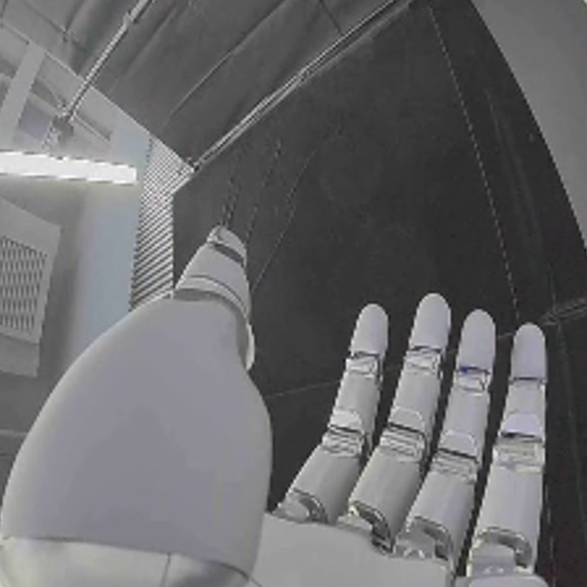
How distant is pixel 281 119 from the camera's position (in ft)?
3.401

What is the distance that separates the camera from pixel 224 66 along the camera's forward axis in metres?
1.101

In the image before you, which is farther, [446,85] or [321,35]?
[321,35]

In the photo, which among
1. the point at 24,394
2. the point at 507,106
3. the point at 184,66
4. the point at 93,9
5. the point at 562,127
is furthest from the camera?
the point at 24,394

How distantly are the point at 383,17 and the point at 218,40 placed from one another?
0.510 m

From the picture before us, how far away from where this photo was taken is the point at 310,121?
0.971 m

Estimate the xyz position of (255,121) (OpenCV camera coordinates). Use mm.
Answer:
(-116, -440, 1101)

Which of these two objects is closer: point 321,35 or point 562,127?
point 562,127

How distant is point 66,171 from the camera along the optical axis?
1.250 m

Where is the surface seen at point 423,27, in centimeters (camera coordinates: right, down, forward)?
(34.5, -55.3, 81.9)

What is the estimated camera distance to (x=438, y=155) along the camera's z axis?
0.750 metres

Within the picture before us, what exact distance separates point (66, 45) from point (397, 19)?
39.52 inches

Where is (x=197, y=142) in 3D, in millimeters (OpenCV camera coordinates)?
(-362, -470, 1316)

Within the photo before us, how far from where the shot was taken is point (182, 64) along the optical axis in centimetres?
107.6

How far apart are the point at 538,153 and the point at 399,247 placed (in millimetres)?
345

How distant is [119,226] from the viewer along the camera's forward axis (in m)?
2.019

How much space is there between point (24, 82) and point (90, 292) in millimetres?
1077

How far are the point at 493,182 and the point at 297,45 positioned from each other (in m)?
0.713

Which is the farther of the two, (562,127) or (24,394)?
(24,394)

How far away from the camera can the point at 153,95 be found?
114.8 cm

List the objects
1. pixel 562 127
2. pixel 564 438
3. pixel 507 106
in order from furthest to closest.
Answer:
pixel 507 106
pixel 564 438
pixel 562 127

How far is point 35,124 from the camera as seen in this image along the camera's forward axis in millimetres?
1718

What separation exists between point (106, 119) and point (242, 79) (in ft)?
4.366
